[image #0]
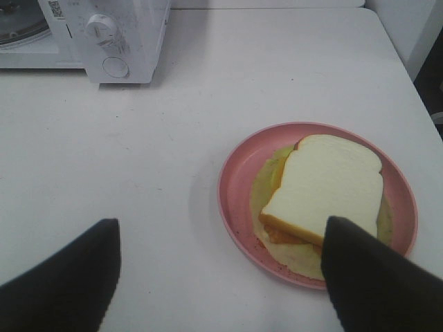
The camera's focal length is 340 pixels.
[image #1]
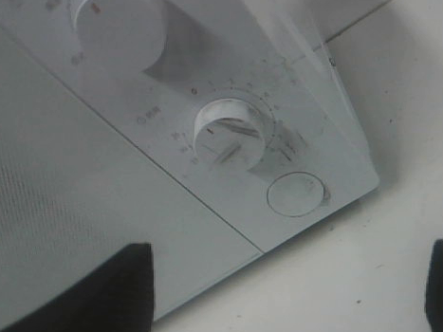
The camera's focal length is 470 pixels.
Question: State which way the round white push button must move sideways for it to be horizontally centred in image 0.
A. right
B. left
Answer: A

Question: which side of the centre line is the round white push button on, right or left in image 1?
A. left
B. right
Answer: B

